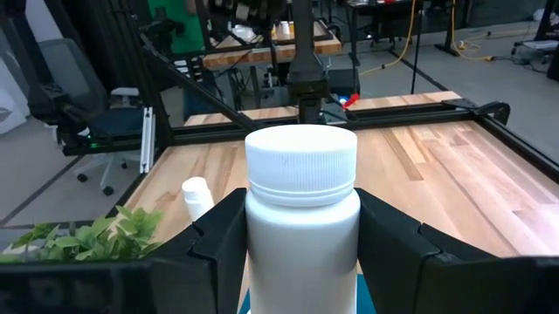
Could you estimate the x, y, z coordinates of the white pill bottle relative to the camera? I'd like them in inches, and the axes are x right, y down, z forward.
[0.3, 0.5, 3.0]

